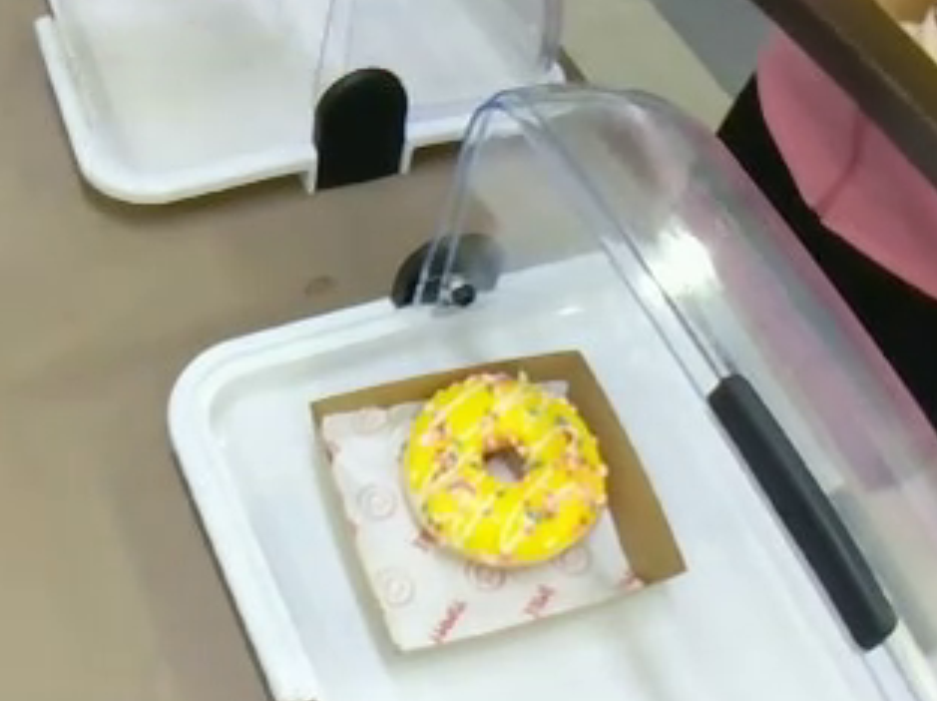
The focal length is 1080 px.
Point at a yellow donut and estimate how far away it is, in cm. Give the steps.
Location: (525, 519)
Edge pixels: (414, 427), (593, 517)
Size in pixels = √((593 − 414)² + (517 − 427)²) = 200 px
Actual size ≈ 9.2 cm
Depth = focal length × actual size ÷ size in pixels = 1080 × 9.2 ÷ 200 = 49.7 cm
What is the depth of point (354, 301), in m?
0.573
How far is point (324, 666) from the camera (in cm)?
46.2
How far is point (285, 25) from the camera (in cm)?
67.3
